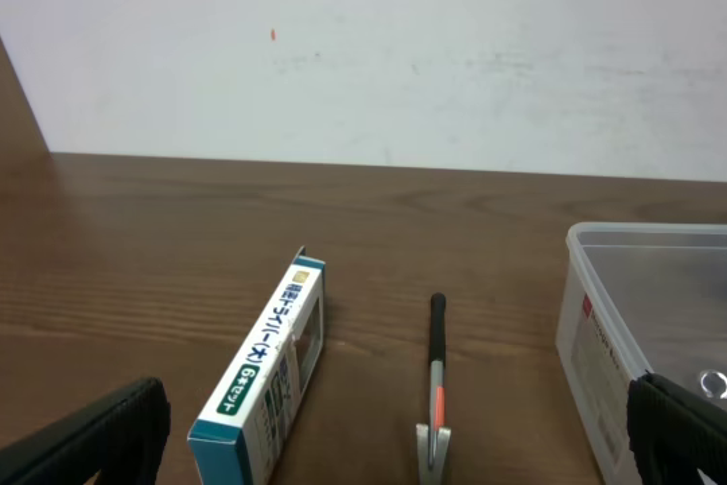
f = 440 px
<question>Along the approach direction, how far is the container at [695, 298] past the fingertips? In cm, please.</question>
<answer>That'd be 20.3 cm.</answer>
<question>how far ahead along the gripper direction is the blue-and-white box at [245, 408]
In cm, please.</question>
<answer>The blue-and-white box at [245, 408] is 7.2 cm ahead.</answer>
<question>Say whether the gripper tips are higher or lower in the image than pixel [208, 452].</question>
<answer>The gripper tips are higher in the image.</answer>
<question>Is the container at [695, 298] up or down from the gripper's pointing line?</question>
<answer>It's down in the gripper's frame.</answer>
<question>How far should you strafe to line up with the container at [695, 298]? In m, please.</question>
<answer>About 0.212 m right, I think.</answer>
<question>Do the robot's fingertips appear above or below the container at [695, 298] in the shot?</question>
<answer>In the shot, the robot's fingertips are below the container at [695, 298].</answer>
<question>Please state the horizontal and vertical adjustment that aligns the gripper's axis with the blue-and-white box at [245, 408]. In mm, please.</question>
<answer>It's 75 mm left and 81 mm down.</answer>
